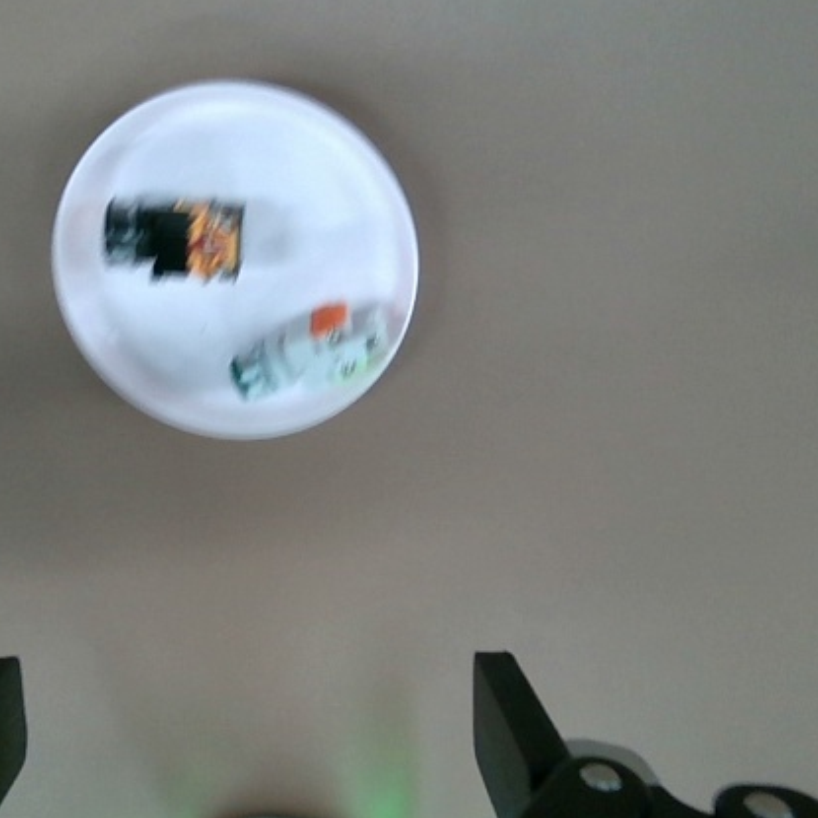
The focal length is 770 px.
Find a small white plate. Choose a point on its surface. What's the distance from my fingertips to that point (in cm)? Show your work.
Where the fingertips would meet: pixel (248, 667), depth ≈ 16.4 cm
Small white plate: pixel (326, 229), depth ≈ 39.0 cm
Forward = object depth − fingertip depth = 39.0 − 16.4 = 22.6 cm
Right of the fingertips ≈ 2.5 cm
Down from the fingertips ≈ -14.1 cm
Distance = √(forward² + right² + down²) = √(22.6² + 2.5² + (-14.1)²) = 26.8 cm
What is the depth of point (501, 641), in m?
0.51
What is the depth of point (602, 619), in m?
0.50
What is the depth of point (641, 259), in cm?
39.1
